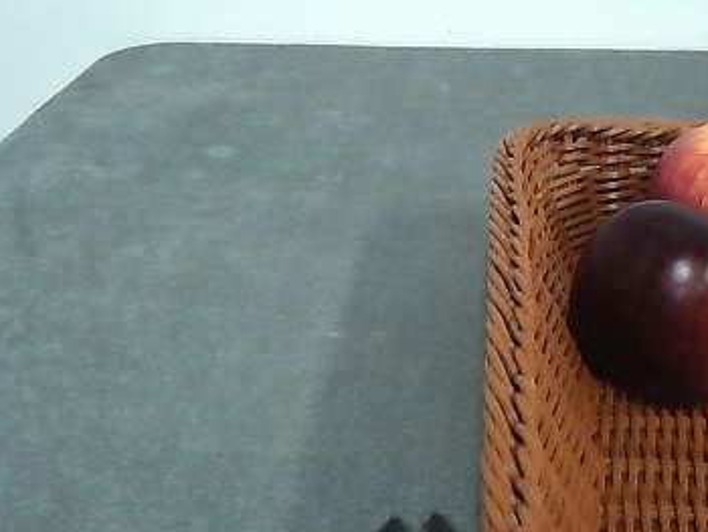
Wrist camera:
The distance from the camera to the spot at pixel [350, 468] is 29.9 cm.
The segment joining the dark red-purple round fruit at [666, 298] and the spot at pixel [45, 94] has a length of 60.1 cm.
Of the spot at pixel [158, 514] and the spot at pixel [334, 83], the one in front from the camera's view is the spot at pixel [158, 514].
Checking the spot at pixel [308, 217] against the dark red-purple round fruit at [666, 298], the farther from the camera turns out to be the spot at pixel [308, 217].
As the crow flies, the spot at pixel [551, 431] to the spot at pixel [690, 504] is 6.4 cm.
Between the spot at pixel [45, 94] and the spot at pixel [690, 504], the nearer to the camera turns out to be the spot at pixel [690, 504].
The spot at pixel [350, 468] and the spot at pixel [334, 83] sit about 40.1 cm from each other.
